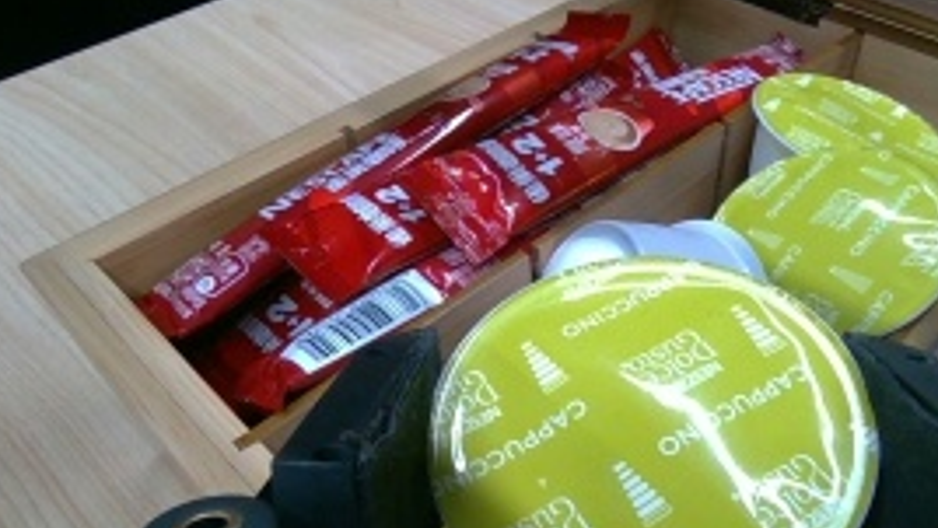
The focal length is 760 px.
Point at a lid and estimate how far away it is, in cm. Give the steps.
Position in the image: (656, 435)
Edges: (432, 449), (876, 449)
Apparent size = 876 − 432 = 444 px
True size ≈ 4.6 cm
Distance = focal length × true size / apparent size = 760 × 4.6 / 444 = 7.9 cm
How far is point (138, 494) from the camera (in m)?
0.213
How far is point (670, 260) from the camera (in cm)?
9.4
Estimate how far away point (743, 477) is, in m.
0.075
